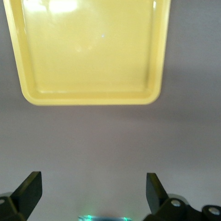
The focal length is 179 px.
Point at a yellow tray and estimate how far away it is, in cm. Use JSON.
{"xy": [90, 45], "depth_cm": 41.3}
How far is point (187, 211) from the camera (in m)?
0.100
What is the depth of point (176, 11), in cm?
38.6
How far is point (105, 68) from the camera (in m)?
0.434
